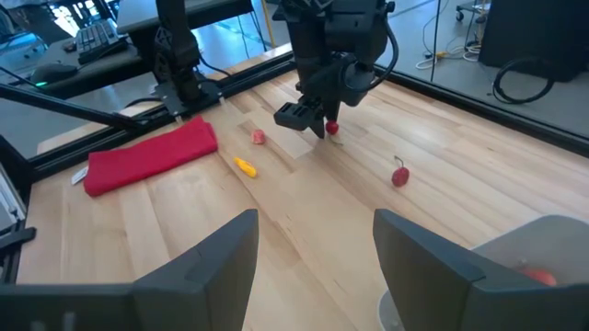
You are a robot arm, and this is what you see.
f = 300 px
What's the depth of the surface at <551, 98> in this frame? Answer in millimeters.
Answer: 1856 millimeters.
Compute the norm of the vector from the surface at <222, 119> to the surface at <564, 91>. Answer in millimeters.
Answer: 2297 millimeters.
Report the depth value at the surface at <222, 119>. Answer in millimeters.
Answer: 647 millimeters.
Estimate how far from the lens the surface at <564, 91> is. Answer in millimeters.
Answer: 1886 millimeters.
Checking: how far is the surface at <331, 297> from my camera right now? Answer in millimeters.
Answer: 318 millimeters.
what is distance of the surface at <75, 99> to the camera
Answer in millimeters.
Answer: 878 millimeters.
